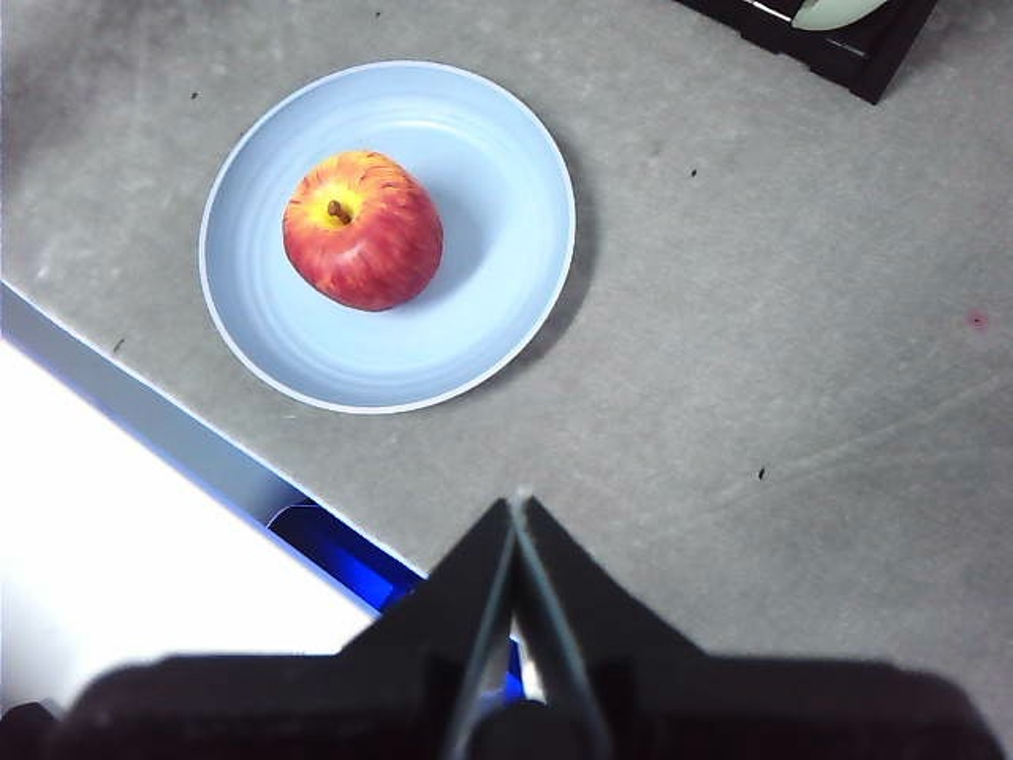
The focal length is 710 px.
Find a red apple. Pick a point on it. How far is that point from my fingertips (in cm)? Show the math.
Where the fingertips would meet: pixel (518, 515), depth ≈ 13.4 cm
Red apple: pixel (361, 230), depth ≈ 32.3 cm
Ahead = object depth - fingertip depth = 32.3 - 13.4 = 18.9 cm
Right of the fingertips ≈ -7.1 cm
Down from the fingertips ≈ -9.3 cm
Straight-line distance = √(ahead² + right² + down²) = √(18.9² + (-7.1)² + (-9.3)²) = 22.2 cm
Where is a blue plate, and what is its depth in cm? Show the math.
Position in the image: (493, 269)
Edge pixels: (200, 236), (573, 236)
Size in the image = 573 - 200 = 373 px
Actual size ≈ 19.4 cm
Distance from the camera = focal length × actual size / size in the image = 710 × 19.4 / 373 = 36.9 cm
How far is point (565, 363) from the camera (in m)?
0.367
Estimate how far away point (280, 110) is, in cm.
38.8
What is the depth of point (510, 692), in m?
0.248
